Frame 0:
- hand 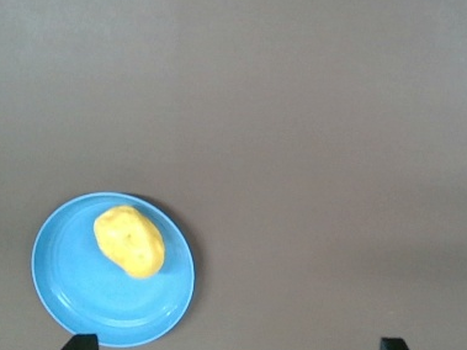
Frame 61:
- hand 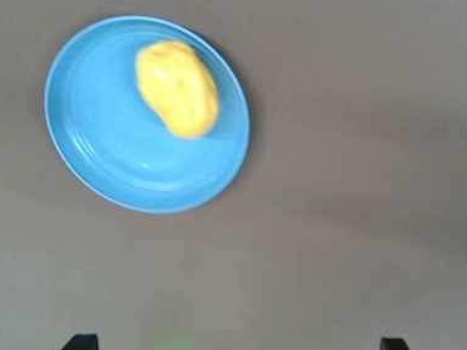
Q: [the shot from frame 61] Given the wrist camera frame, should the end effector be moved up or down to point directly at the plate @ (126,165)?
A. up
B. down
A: A
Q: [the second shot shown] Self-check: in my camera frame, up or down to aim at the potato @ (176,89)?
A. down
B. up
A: B
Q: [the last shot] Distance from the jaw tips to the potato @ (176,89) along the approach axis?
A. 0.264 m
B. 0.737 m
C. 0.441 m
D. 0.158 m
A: A
